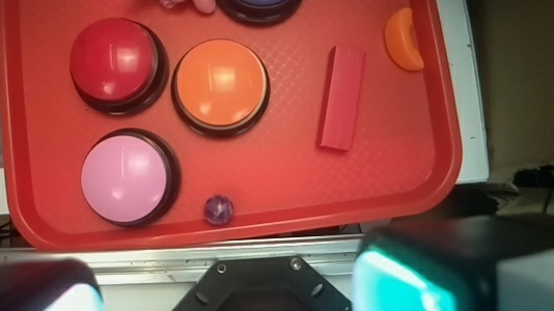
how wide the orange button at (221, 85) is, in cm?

7.8 centimeters wide.

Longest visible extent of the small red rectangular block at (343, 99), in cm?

Approximately 8.8 centimeters.

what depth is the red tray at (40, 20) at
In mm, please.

316 millimeters.

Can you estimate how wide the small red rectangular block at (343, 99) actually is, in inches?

It's about 1.0 inches across.

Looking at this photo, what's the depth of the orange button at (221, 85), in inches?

11.1 inches, roughly.

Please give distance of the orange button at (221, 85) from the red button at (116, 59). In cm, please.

roughly 9.0 centimeters

